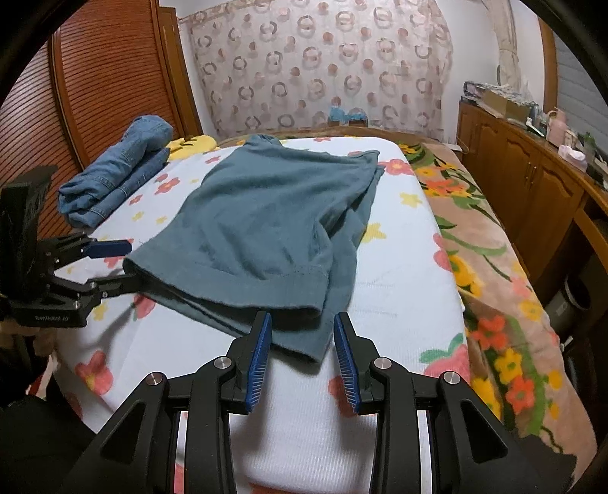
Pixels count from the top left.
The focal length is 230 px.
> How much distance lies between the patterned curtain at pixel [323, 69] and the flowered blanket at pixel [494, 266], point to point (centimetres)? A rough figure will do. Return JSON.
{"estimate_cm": 186}
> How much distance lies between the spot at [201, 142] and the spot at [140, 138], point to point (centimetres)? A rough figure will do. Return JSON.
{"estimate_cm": 84}
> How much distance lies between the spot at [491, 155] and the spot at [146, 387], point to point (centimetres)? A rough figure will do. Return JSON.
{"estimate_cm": 179}
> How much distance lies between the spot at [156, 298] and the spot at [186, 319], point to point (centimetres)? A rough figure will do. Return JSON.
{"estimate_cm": 4}
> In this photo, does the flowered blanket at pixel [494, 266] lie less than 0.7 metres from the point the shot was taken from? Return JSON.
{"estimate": true}
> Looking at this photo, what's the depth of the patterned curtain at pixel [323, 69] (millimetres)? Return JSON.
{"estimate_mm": 1422}
